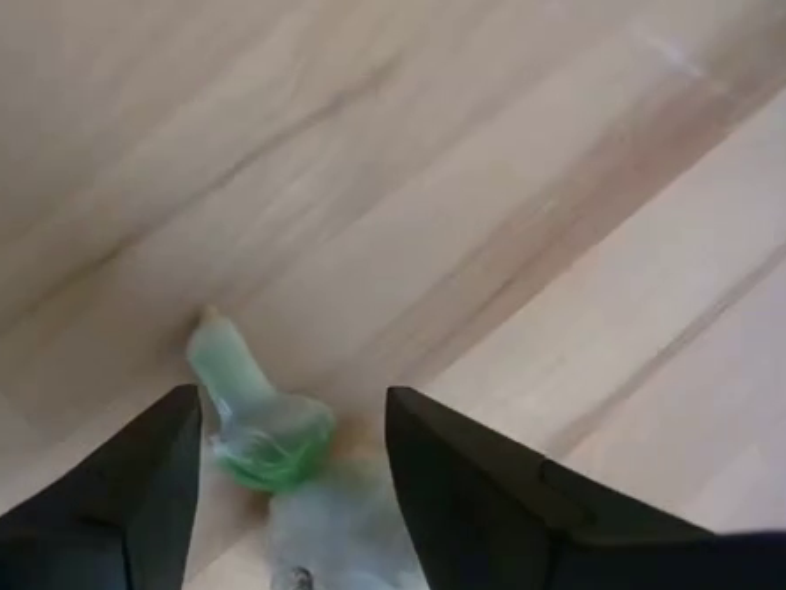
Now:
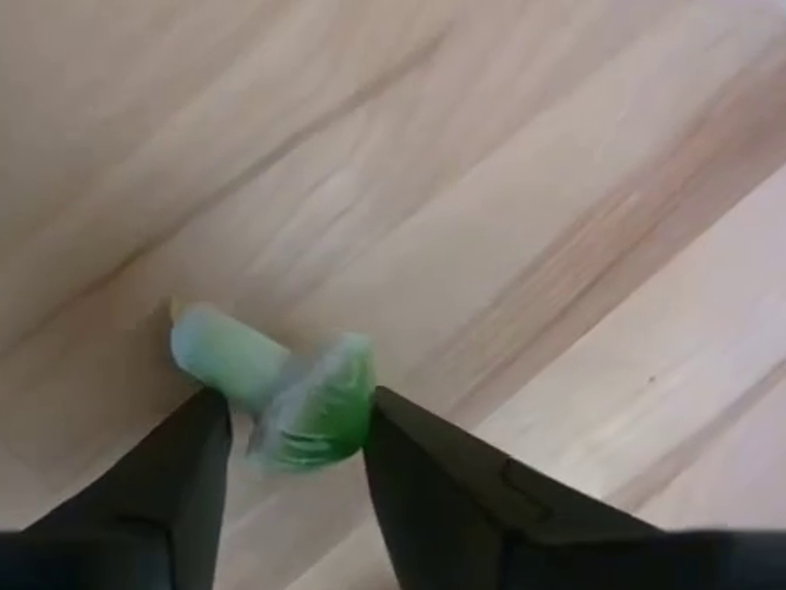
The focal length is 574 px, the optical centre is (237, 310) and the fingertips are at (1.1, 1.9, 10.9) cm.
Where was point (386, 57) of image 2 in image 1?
[344, 80]
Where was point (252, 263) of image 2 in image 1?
[228, 253]
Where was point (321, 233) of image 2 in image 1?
[286, 229]
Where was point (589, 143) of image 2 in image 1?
[510, 159]
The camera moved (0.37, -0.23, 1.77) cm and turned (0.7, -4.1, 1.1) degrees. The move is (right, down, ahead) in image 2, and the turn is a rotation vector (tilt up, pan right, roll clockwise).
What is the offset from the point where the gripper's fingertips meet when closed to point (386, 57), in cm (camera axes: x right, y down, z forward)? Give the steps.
Match in image 1: (344, 80)
Lens distortion: small
With the camera's turn undone = (344, 80) rotated by (-0.7, 4.1, -1.1) degrees = (382, 82)
Parallax in y = 82 - 57 = 25 px
Pixels from centre = 82 - 310 = -228 px
Depth = (focal length * move down - pixels from centre * move ahead) / parallax = (574 * (-0.23) - (-228) * 1.77) / 25 = (-132.02 - (-403.56)) / 25 = 271.54 / 25 = 10.9 cm
Right of the camera = (x - centre x) * depth / focal length = (386 - 237) * 10.9 / 574 = 2.8 cm
Down from the camera = (y - centre y) * depth / focal length = (57 - 310) * 10.9 / 574 = -4.8 cm
Offset = (right, down, depth) - fingertips = (2.8, -4.8, 10.9) - (1.1, 1.9, 10.9) = (1.7, -6.7, 0.0) cm
Would closing now pinch that exact spot? no
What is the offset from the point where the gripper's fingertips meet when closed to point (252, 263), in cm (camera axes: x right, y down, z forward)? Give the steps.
Match in image 1: (228, 253)
Lens distortion: small
With the camera's turn undone = (228, 253) rotated by (-0.7, 4.1, -1.1) degrees = (268, 260)
Parallax in x = 268 - 252 = 16 px
Pixels from centre = 268 - 237 = 31 px
Depth = (focal length * move right - pixels from centre * move ahead) / parallax = (574 * 0.37 - 31 * 1.77) / 16 = (212.38 - 54.87) / 16 = 157.51 / 16 = 9.8 cm
Right of the camera = (x - centre x) * depth / focal length = (252 - 237) * 9.8 / 574 = 0.3 cm
Down from the camera = (y - centre y) * depth / focal length = (263 - 310) * 9.8 / 574 = -0.8 cm
Offset = (right, down, depth) - fingertips = (0.3, -0.8, 9.8) - (1.1, 1.9, 10.9) = (-0.8, -2.7, -1.1) cm
Would closing now pinch that exact spot? no
